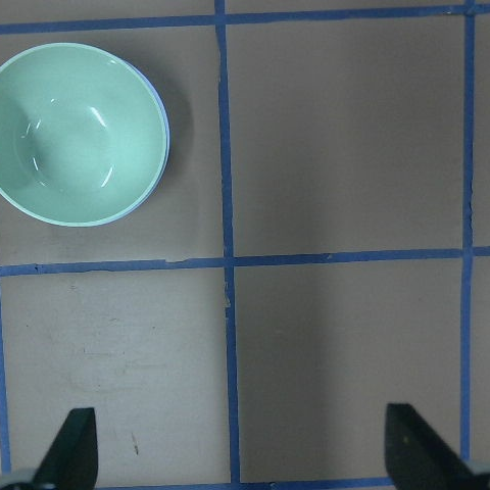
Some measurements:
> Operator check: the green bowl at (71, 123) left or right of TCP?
left
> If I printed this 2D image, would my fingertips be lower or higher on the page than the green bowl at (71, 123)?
lower
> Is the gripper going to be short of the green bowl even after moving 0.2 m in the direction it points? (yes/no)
yes
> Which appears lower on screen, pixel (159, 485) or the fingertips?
pixel (159, 485)
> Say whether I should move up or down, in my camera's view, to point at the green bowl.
up
